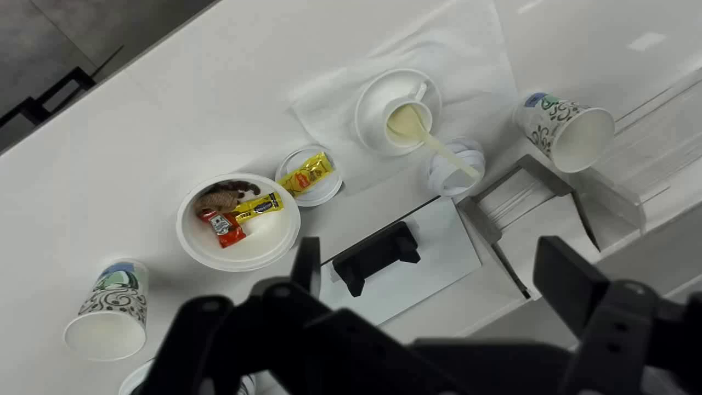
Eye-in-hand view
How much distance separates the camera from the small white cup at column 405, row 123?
49.9 centimeters.
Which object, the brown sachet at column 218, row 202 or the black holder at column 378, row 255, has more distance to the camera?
The black holder.
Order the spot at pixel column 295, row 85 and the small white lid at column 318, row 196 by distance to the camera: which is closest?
The spot at pixel column 295, row 85.
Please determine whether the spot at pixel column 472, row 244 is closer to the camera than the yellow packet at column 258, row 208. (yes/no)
No.
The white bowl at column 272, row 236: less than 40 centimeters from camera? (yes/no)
No.
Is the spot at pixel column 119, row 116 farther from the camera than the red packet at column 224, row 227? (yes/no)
No.
